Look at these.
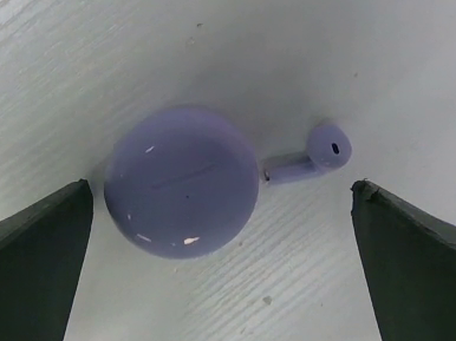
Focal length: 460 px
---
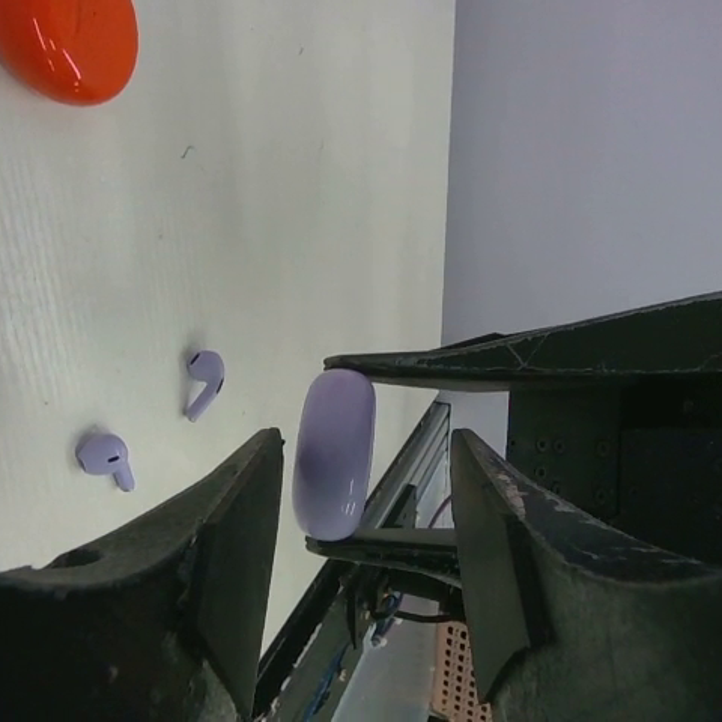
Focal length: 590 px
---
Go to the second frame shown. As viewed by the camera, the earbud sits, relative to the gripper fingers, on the left.
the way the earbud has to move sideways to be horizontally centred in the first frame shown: left.
